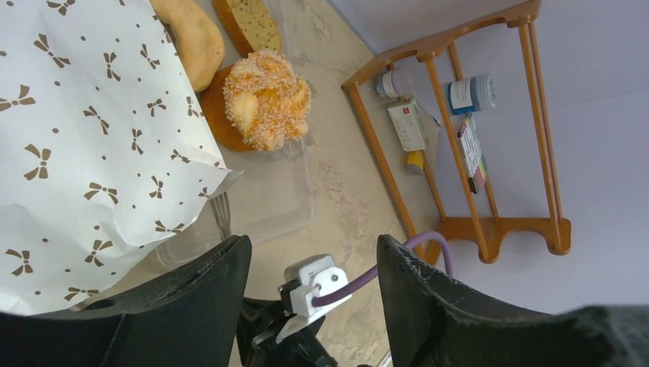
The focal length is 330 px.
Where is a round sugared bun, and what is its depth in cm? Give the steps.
Pixel: (266, 93)
Opposite edges: (239, 61), (295, 139)
Apparent size = √((295 − 239)² + (139 − 61)²) = 96 px
Physical size ≈ 11.0 cm
Depth = focal length × physical size / apparent size = 330 × 11.0 / 96 = 37.8 cm
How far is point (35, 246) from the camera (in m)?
0.178
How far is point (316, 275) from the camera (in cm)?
27.3
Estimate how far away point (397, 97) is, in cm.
69.3
